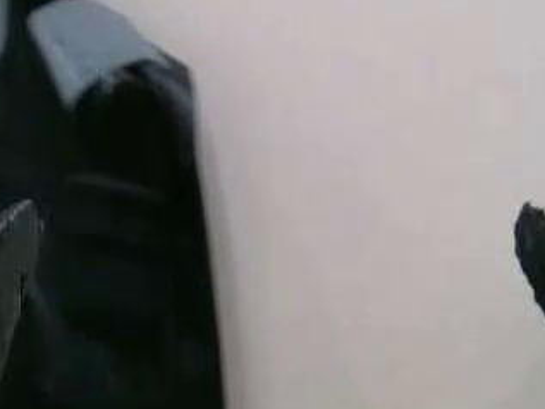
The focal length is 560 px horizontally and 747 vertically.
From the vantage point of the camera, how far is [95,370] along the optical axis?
424 millimetres

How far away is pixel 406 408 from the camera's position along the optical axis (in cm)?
50.1

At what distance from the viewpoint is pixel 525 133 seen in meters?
0.45

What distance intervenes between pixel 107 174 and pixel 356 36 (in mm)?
201

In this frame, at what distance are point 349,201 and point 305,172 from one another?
40mm

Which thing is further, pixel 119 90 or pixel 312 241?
pixel 312 241

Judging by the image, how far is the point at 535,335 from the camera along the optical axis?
48.7 centimetres

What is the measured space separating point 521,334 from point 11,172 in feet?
1.38

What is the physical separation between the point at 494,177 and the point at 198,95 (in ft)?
0.78

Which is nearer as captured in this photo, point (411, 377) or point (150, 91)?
point (150, 91)

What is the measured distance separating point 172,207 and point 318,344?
0.545 feet

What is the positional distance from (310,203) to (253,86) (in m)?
0.08

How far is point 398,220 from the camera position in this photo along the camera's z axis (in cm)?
46.2

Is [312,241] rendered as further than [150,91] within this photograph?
Yes

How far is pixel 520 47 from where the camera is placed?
0.43 metres

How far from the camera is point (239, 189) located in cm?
45.3

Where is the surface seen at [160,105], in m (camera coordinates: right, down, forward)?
(-0.077, -0.051, 0.375)

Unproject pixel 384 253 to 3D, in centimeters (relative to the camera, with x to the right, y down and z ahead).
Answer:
(8.9, 3.0, 46.8)

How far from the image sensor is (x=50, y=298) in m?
0.41

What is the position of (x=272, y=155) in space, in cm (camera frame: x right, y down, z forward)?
(-0.2, -3.0, 44.7)

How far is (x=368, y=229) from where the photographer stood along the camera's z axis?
1.519 feet
